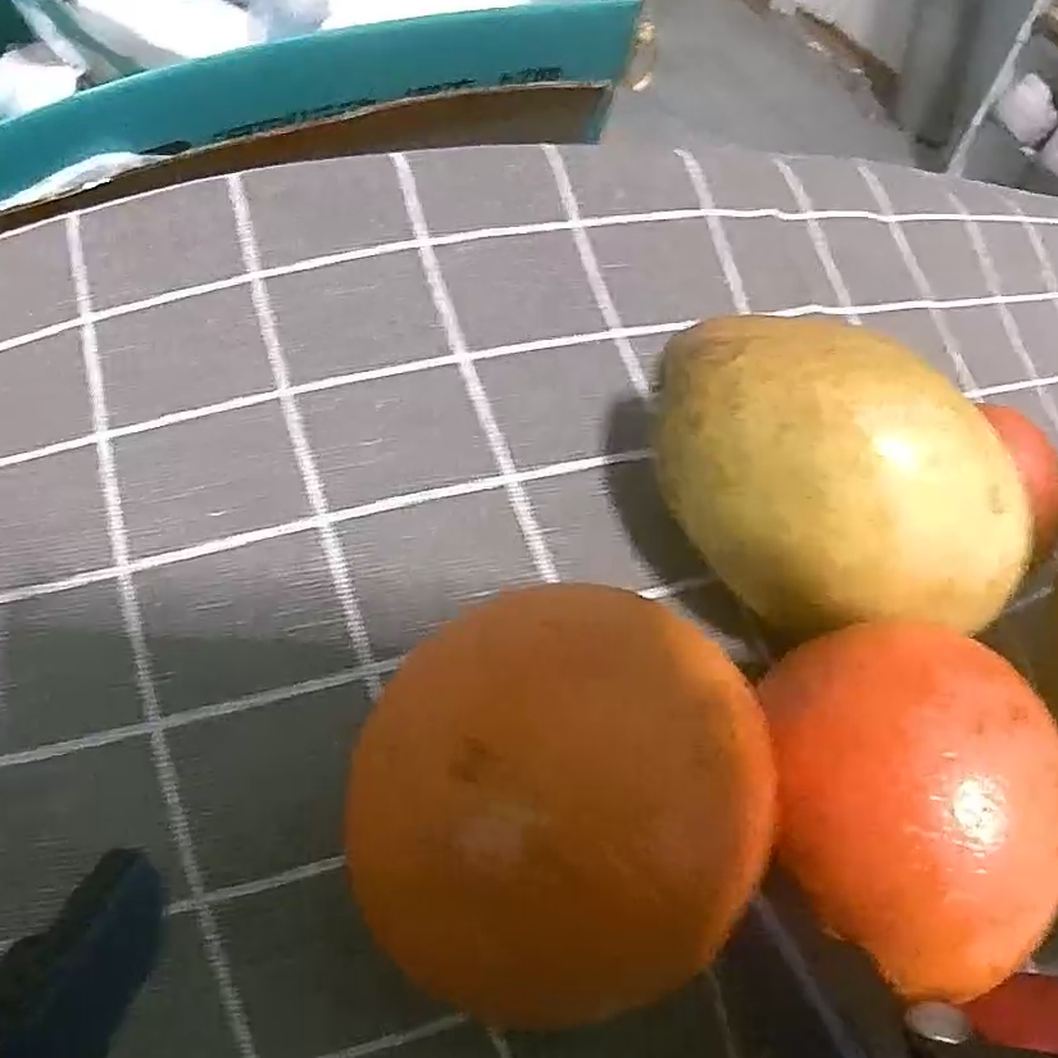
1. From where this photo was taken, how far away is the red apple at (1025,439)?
It's roughly 13.8 centimeters from the lens.
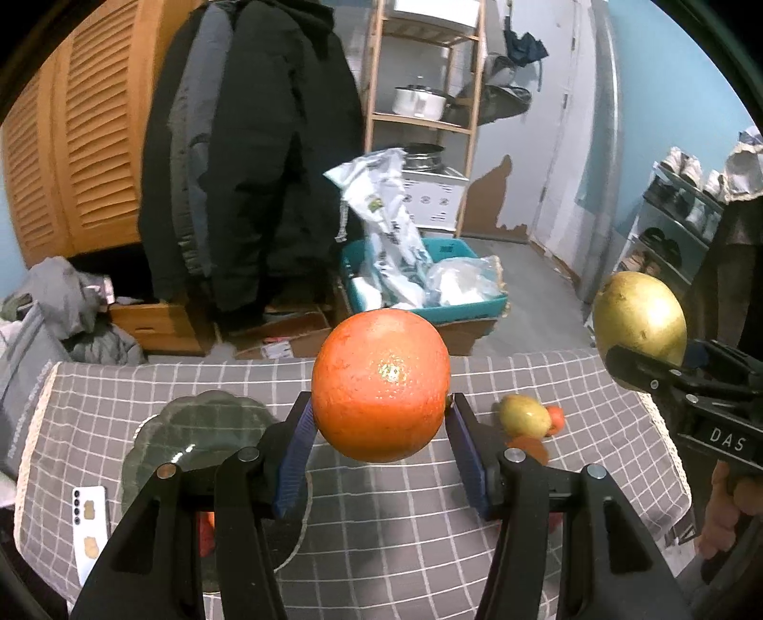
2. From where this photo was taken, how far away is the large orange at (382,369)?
It's roughly 9.2 centimeters from the lens.
